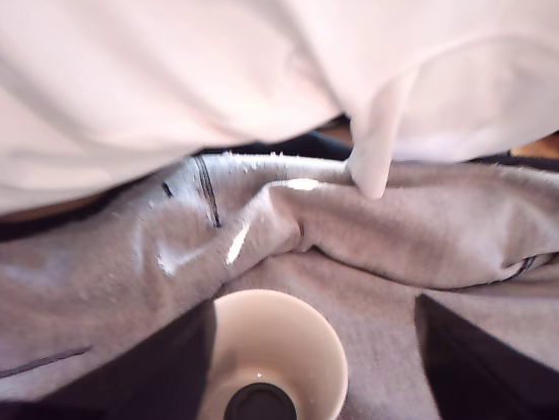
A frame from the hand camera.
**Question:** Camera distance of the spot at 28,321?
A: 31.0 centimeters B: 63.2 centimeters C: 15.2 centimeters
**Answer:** A

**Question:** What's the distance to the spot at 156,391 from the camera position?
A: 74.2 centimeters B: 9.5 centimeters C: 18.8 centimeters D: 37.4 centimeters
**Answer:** B

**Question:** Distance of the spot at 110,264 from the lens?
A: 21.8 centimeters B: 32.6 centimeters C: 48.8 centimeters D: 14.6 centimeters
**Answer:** B

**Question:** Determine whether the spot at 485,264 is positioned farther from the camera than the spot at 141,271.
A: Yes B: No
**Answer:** A

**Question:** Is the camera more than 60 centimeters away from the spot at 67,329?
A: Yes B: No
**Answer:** B

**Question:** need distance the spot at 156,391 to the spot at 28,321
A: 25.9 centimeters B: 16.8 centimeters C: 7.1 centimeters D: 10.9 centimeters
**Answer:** A

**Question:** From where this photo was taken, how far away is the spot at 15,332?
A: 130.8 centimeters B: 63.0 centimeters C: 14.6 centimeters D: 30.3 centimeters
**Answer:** D

